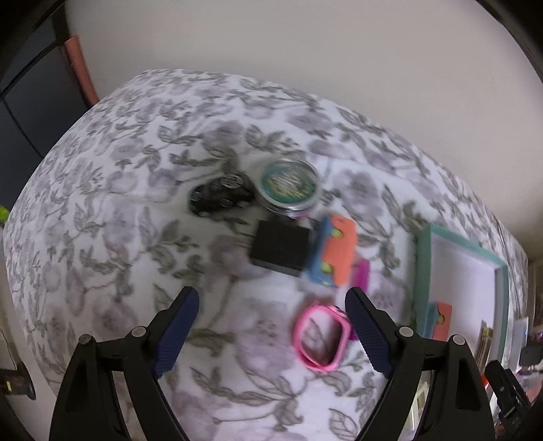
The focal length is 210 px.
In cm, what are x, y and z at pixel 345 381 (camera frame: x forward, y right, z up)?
(15.4, 7.2, -14.3)

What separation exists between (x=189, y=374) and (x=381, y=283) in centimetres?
21.5

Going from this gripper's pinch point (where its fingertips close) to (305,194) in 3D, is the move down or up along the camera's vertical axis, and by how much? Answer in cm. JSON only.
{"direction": "up", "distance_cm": 7.3}

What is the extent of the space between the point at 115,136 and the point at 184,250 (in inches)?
11.81

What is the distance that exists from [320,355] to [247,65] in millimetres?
516

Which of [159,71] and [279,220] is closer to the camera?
[279,220]

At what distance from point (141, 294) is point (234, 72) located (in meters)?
0.473

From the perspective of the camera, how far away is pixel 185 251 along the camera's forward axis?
202 mm

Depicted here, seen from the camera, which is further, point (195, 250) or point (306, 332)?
point (195, 250)

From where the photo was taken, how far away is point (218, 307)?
0.597 ft

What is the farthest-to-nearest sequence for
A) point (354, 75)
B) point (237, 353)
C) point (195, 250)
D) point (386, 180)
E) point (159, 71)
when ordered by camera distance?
1. point (159, 71)
2. point (354, 75)
3. point (386, 180)
4. point (195, 250)
5. point (237, 353)

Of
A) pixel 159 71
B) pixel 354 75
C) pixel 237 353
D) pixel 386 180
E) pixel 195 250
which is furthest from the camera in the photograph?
pixel 159 71

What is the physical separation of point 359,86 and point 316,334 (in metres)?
0.386

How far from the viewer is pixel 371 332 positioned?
79 millimetres

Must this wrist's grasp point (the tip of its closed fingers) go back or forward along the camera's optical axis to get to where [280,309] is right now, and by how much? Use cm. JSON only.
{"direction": "forward", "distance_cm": 5.3}

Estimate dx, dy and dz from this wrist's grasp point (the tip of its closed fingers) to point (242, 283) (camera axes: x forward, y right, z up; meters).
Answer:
(0.062, -0.026, -0.013)

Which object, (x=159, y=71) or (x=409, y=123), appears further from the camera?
(x=159, y=71)

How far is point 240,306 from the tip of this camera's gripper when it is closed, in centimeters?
6.8

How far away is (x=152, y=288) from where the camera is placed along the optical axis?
0.603 feet

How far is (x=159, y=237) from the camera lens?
0.205m

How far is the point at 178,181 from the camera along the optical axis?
238 millimetres

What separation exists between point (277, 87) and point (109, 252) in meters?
0.399

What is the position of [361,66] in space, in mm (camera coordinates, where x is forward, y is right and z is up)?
(245, 156, 284)

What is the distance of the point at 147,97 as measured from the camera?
337 mm

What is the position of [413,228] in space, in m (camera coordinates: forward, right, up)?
(0.221, 0.182, 0.005)

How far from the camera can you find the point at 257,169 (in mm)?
246

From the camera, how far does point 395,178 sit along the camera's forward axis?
247 mm
